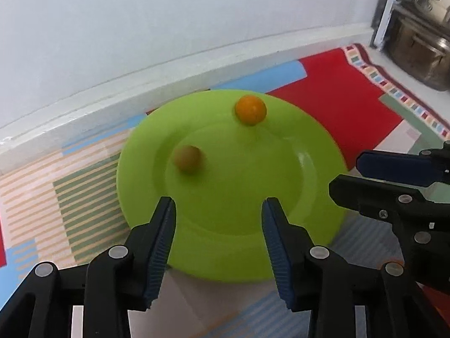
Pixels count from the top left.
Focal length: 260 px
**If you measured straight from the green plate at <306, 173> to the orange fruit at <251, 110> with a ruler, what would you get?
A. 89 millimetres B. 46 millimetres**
A.

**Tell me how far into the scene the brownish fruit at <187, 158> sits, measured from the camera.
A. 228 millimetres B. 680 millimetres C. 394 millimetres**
A.

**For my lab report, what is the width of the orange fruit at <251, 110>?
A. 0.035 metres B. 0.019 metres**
A.

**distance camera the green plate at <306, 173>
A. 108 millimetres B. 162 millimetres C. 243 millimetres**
C.

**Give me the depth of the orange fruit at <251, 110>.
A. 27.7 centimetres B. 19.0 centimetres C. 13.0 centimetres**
A.

